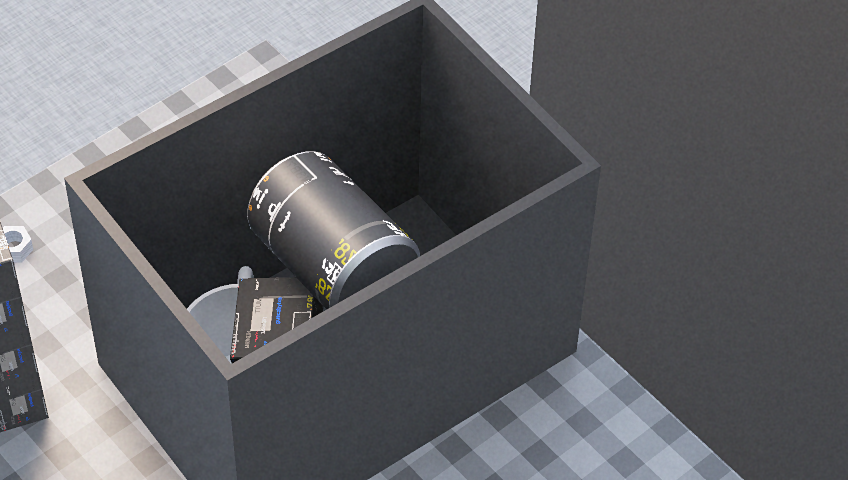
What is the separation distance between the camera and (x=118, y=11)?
8.918 ft

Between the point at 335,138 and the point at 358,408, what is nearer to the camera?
the point at 358,408

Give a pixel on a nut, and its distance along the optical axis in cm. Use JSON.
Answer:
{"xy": [20, 237], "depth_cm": 163.6}

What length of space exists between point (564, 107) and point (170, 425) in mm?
778

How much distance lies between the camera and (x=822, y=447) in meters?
2.081

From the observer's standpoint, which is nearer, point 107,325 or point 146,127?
point 107,325

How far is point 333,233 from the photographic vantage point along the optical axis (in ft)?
4.560

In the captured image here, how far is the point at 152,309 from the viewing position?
136.9cm

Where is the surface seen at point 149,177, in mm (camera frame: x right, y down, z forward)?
(-189, -43, 1441)

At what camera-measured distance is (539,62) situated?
6.973 ft

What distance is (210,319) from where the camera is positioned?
1.525 m

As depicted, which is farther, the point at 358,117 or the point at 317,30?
the point at 317,30

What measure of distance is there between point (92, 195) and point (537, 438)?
381 millimetres

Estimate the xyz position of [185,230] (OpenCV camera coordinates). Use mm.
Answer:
(-172, -7, 1510)

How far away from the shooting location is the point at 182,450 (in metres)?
1.482

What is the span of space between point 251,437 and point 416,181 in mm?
356

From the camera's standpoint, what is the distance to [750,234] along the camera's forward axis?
1983 millimetres

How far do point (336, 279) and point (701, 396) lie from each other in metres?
0.924
